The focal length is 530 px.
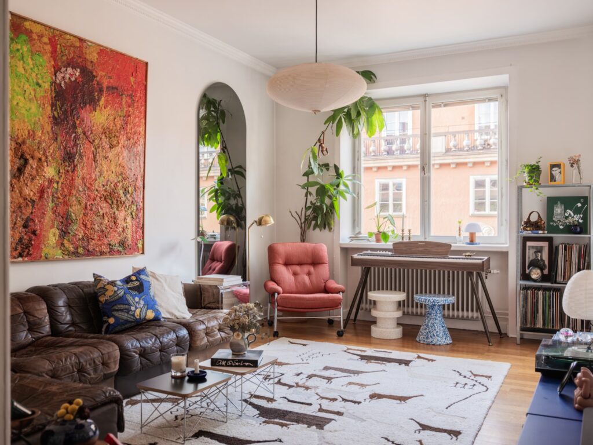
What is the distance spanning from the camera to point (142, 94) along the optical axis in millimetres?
4582

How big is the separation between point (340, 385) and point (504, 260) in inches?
109

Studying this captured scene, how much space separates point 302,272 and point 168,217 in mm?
1721

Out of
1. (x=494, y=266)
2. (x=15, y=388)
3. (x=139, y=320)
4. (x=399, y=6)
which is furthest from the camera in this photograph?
(x=494, y=266)

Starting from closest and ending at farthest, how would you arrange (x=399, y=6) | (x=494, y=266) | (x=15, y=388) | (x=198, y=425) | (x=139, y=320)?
(x=15, y=388), (x=198, y=425), (x=139, y=320), (x=399, y=6), (x=494, y=266)

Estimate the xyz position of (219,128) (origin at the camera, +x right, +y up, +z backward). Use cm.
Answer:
(-81, 98, -557)

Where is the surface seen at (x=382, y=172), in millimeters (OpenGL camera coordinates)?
(1052, 613, -6535)

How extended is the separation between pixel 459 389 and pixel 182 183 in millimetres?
3033

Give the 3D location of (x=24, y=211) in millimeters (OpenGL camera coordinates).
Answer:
(-1809, 75, -3555)

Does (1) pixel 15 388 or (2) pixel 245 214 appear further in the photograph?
(2) pixel 245 214

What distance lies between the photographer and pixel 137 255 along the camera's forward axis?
4535mm

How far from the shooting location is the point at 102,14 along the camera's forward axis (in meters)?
4.20

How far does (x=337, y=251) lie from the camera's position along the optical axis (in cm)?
631

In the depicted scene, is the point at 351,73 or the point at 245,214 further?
the point at 245,214

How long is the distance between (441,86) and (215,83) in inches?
97.7

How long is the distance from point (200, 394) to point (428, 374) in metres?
1.73

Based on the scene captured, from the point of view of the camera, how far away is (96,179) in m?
4.12

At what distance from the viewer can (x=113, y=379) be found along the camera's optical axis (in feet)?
11.0

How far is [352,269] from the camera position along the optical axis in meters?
6.49

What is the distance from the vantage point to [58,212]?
380 cm

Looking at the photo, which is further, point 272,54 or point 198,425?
point 272,54

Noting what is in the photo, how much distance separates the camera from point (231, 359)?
318cm

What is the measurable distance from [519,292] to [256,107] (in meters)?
3.48
